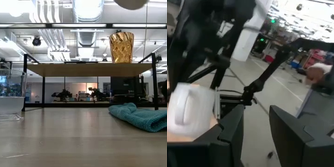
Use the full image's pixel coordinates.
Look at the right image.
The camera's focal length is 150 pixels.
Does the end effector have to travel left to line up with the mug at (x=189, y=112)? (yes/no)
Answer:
Yes.
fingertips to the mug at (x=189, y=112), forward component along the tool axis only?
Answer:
0.145 m.
